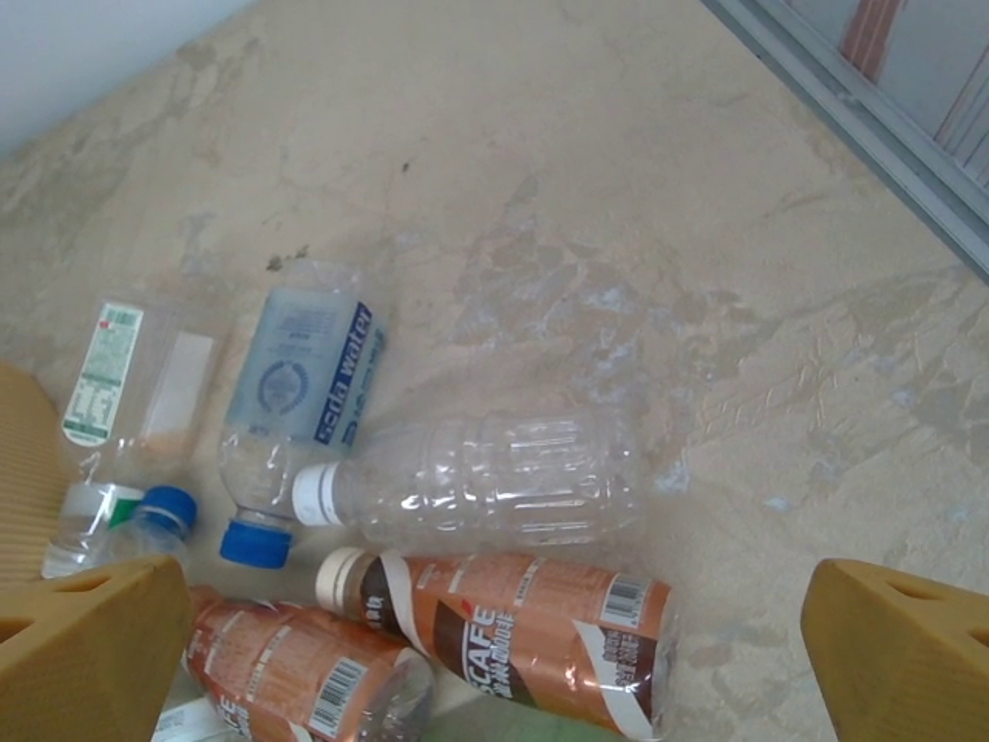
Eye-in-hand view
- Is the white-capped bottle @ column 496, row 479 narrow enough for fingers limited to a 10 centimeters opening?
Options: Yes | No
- Yes
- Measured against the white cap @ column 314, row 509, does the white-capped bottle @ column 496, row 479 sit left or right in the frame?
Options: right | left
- right
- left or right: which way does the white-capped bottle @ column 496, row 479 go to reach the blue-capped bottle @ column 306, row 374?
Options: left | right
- left
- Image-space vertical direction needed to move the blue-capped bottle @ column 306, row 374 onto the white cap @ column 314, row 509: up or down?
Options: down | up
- down
